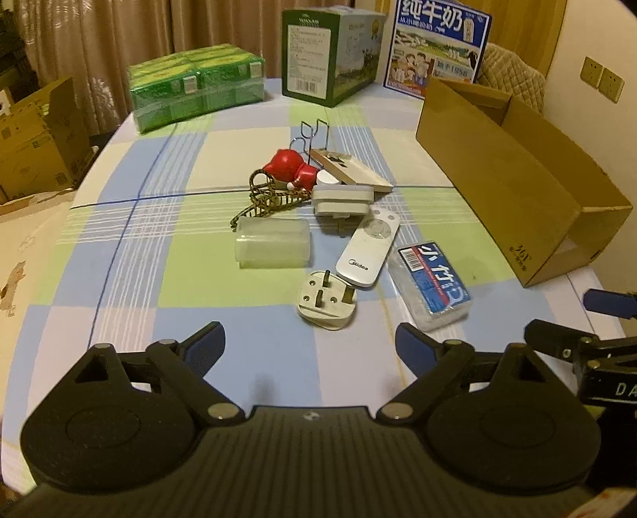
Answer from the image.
1. How wide do my fingers need to spread to hold the plug, in centimeters? Roughly is fine. Write numbers in words.
Five centimetres
2. I want to know how far the plug is from the camera. Answer in centimeters. Roughly is fine. Write numbers in words.
Twenty-five centimetres
